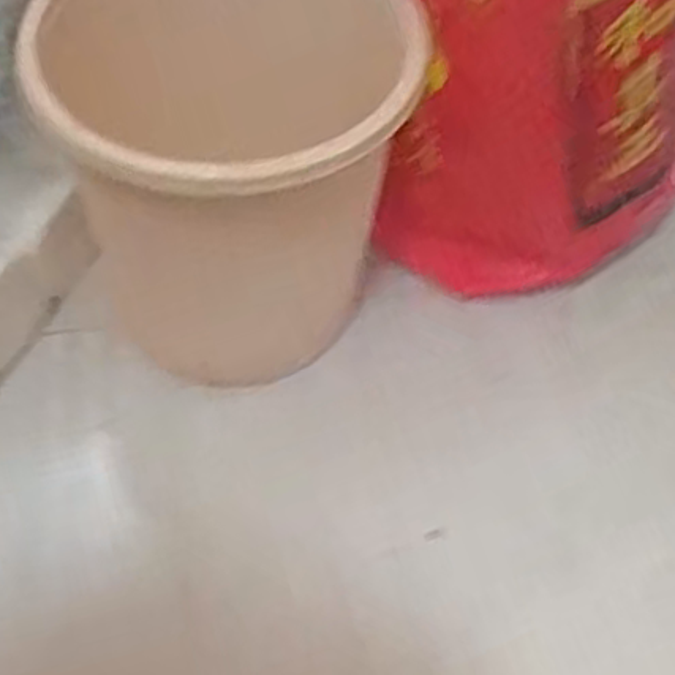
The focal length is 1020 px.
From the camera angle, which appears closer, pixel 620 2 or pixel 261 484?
pixel 620 2

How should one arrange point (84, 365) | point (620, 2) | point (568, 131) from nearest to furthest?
point (620, 2)
point (568, 131)
point (84, 365)

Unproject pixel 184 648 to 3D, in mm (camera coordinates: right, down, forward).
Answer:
(-100, 202, 673)

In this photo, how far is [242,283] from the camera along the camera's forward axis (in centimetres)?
77.0

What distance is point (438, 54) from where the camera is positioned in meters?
0.61

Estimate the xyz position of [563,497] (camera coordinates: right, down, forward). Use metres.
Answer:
(0.153, 0.108, 0.707)

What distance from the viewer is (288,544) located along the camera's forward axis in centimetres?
69.6

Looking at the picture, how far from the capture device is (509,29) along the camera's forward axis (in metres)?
0.59

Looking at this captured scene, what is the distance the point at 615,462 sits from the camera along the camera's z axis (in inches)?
28.32

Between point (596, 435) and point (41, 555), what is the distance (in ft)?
1.28

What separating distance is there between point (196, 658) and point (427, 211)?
0.34 meters

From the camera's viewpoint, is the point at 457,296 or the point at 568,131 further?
the point at 457,296

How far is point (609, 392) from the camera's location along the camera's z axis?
0.74 meters

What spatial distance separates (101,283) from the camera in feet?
2.46

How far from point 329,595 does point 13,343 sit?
277 mm

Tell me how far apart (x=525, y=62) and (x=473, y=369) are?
9.08 inches

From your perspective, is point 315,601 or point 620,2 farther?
point 315,601

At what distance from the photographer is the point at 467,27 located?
58.1 centimetres

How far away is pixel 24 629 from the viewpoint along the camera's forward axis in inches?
26.18

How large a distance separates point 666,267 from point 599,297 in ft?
0.23

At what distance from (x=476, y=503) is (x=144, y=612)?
0.763 ft

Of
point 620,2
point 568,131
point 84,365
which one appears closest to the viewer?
point 620,2

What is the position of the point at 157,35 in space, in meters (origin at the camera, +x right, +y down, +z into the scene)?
(-0.123, -0.205, 0.675)
